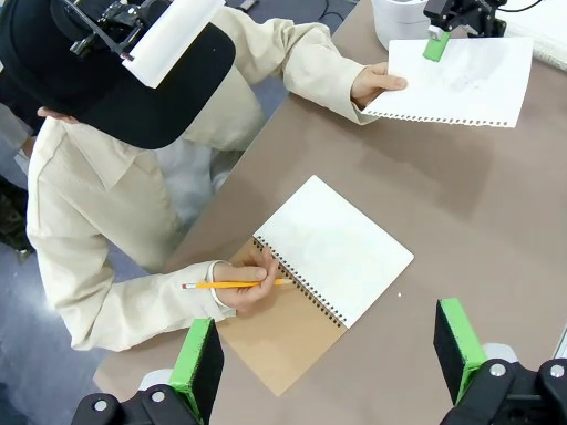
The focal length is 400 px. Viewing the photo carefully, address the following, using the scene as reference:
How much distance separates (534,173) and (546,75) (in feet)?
0.709

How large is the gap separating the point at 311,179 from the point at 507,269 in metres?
0.336

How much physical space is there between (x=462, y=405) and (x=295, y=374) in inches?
19.52

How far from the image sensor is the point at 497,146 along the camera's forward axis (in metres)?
0.582

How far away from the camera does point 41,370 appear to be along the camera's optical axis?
158.8 cm

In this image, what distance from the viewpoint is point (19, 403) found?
1548 millimetres

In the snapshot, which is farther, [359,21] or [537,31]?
[359,21]

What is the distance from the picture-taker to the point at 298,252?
1.982 ft

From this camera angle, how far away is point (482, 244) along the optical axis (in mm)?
537

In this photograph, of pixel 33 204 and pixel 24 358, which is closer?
pixel 33 204

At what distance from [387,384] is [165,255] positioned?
43.4cm

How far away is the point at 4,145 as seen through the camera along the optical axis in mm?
2327

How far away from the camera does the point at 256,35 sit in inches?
25.33

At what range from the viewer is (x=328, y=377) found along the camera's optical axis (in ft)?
1.729

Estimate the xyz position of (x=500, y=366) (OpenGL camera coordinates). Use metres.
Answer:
(0.057, -0.042, -0.091)

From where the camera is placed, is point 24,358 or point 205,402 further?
point 24,358

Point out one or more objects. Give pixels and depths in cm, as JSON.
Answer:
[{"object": "paper", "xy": [456, 82], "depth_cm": 45.5}]

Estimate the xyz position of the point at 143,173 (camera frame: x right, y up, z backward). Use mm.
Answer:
(-223, 61, -610)
